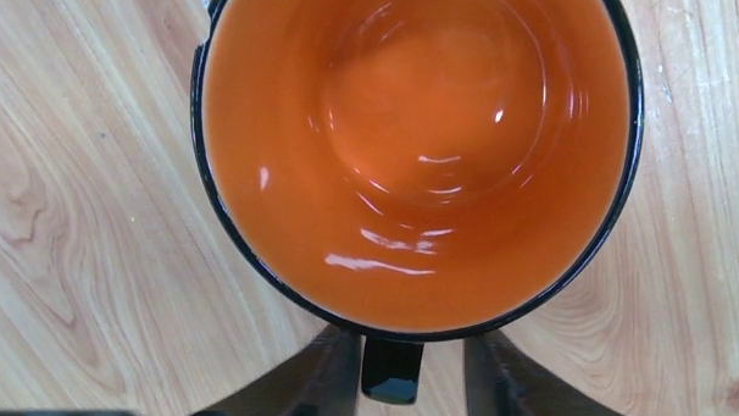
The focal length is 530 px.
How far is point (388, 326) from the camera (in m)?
0.109
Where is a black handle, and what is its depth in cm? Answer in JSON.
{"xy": [392, 359], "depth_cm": 12.7}
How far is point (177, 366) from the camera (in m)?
0.233
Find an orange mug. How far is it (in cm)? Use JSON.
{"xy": [417, 87], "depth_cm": 15.5}
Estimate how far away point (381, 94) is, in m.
0.156
